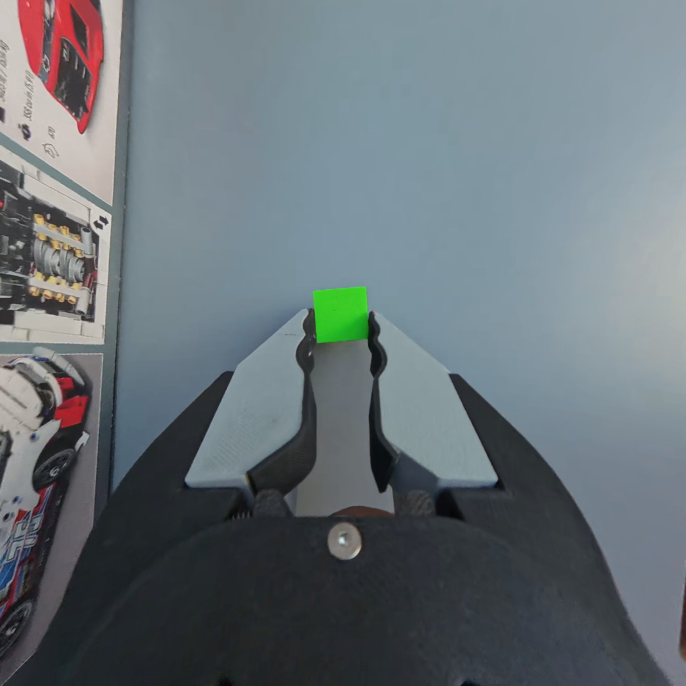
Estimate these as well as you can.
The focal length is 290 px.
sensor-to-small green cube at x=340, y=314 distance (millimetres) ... 136
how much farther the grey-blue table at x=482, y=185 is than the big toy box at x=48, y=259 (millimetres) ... 48
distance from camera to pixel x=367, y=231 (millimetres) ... 175
